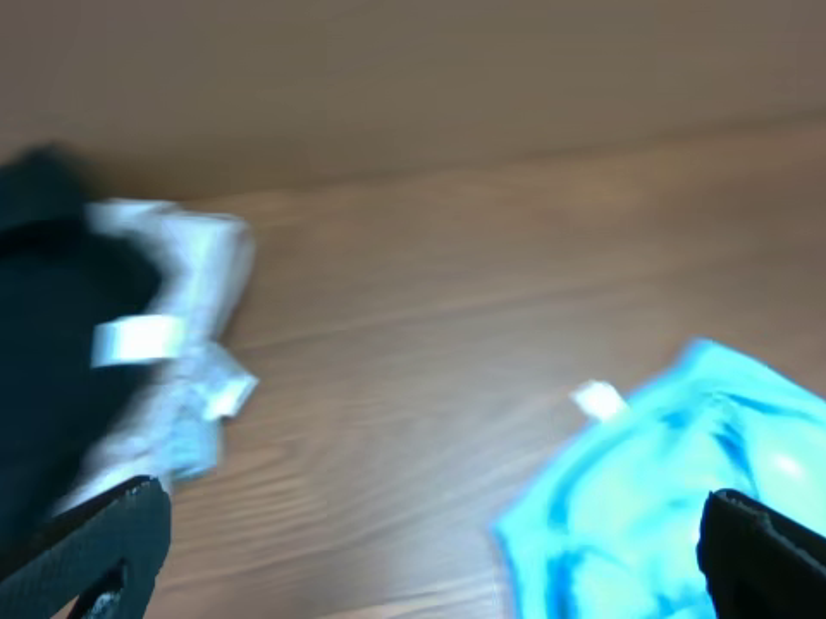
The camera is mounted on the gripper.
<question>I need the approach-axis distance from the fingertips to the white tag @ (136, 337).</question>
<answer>Approx. 224mm.</answer>
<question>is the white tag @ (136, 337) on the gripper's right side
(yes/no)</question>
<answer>No.</answer>
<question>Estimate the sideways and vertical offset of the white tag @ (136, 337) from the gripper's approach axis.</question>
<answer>182mm left and 90mm down.</answer>
